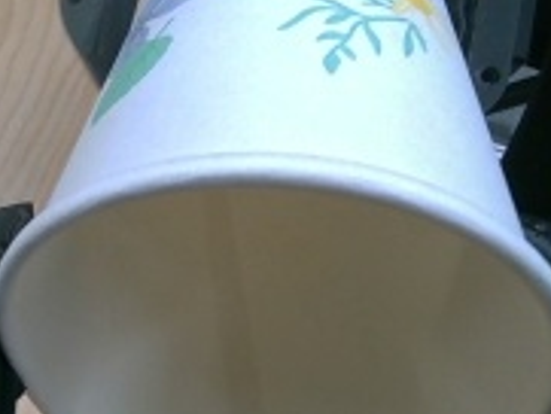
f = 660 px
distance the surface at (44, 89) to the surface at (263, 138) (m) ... 0.28
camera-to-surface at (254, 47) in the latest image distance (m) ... 0.07
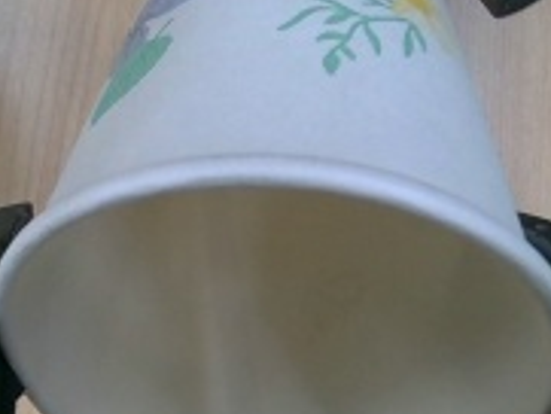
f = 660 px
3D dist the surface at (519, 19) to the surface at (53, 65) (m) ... 0.16
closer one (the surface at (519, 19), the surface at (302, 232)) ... surface at (302, 232)
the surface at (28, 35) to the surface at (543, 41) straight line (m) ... 0.18
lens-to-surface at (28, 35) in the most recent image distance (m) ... 0.21
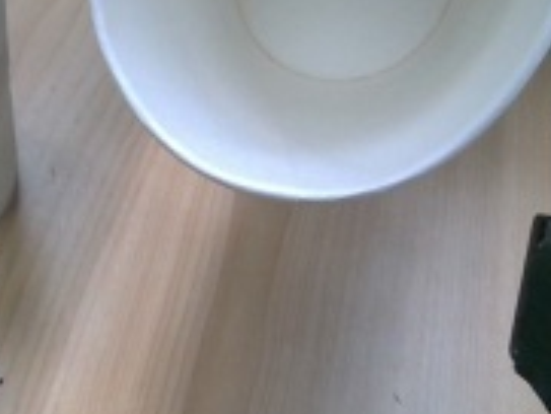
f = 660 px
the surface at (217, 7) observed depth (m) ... 0.13
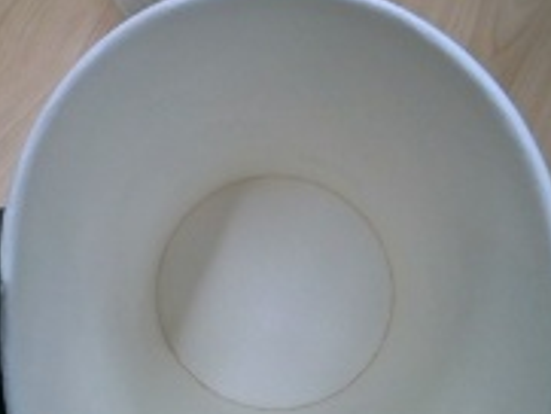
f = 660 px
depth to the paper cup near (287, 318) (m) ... 0.12
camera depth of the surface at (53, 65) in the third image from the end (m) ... 0.21
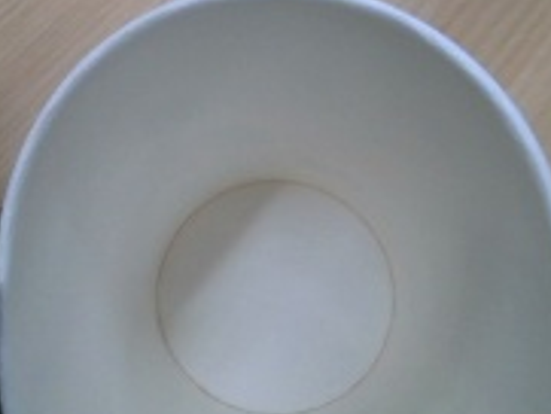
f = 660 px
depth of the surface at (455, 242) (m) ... 0.10
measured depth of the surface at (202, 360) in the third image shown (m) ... 0.23
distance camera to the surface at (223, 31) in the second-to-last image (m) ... 0.09
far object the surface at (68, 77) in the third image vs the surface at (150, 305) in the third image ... surface at (68, 77) in the third image
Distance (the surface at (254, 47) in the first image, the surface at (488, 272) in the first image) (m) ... 0.03
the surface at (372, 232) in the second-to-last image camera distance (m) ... 0.12
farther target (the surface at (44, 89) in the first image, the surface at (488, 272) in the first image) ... surface at (44, 89) in the first image
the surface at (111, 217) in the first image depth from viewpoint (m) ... 0.06
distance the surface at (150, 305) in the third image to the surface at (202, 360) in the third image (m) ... 0.03
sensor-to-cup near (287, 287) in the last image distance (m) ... 0.13
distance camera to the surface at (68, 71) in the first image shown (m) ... 0.33
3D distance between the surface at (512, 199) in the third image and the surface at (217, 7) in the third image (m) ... 0.21
